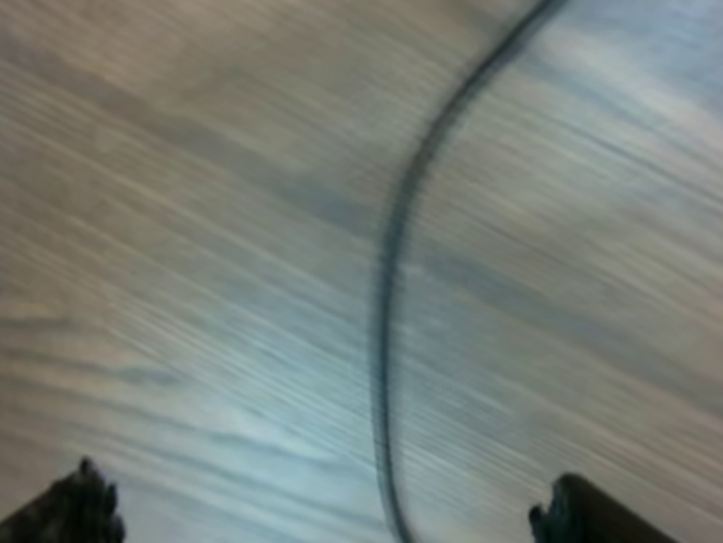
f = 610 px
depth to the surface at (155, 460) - 24.2 cm
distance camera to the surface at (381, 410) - 21.5 cm
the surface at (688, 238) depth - 17.8 cm
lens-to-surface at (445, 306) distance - 19.8 cm
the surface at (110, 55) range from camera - 19.5 cm
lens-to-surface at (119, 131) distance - 20.2 cm
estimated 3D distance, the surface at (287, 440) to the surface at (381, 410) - 3.9 cm
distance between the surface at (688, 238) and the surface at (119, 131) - 18.0 cm
